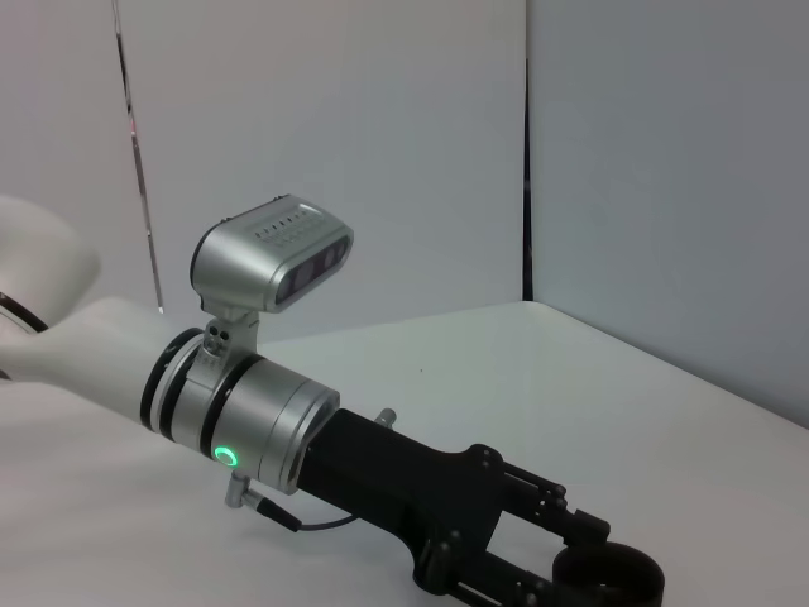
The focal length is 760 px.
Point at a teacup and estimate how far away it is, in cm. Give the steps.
Pixel: (613, 578)
Edges: (553, 574), (663, 574)
Size in pixels = 663 - 553 = 110 px
Physical size: about 5.1 cm
Depth = focal length * physical size / size in pixels = 760 * 5.1 / 110 = 35.2 cm
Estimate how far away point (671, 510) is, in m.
0.469
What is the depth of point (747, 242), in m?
0.601
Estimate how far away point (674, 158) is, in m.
0.658
